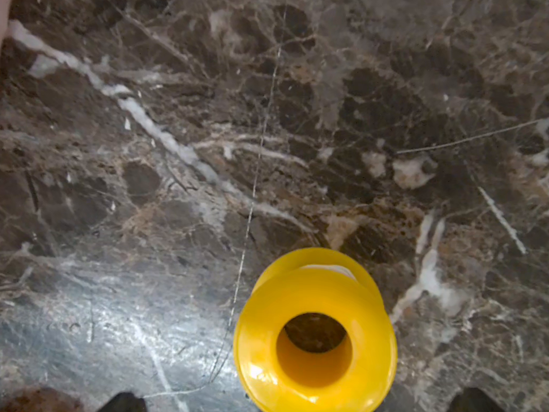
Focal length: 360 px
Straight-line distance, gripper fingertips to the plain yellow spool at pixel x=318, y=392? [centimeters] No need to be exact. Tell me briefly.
The plain yellow spool at pixel x=318, y=392 lies roughly 4 cm from the fingertips.
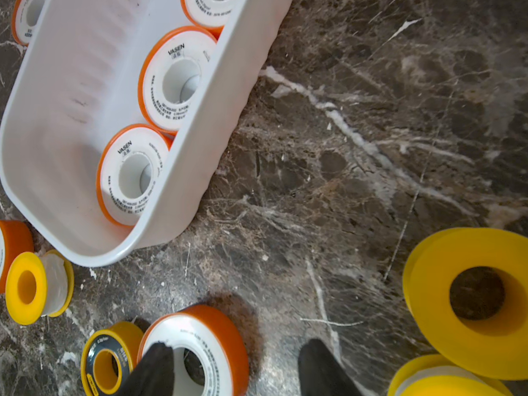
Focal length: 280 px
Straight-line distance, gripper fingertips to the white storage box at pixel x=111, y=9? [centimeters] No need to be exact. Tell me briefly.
The white storage box at pixel x=111, y=9 lies roughly 26 cm from the fingertips.
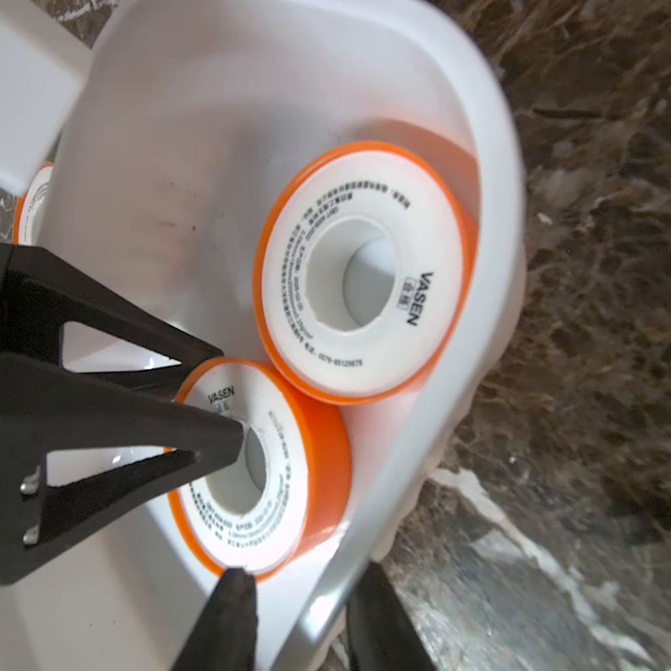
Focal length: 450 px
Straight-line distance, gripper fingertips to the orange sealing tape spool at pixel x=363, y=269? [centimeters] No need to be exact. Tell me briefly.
The orange sealing tape spool at pixel x=363, y=269 lies roughly 9 cm from the fingertips.
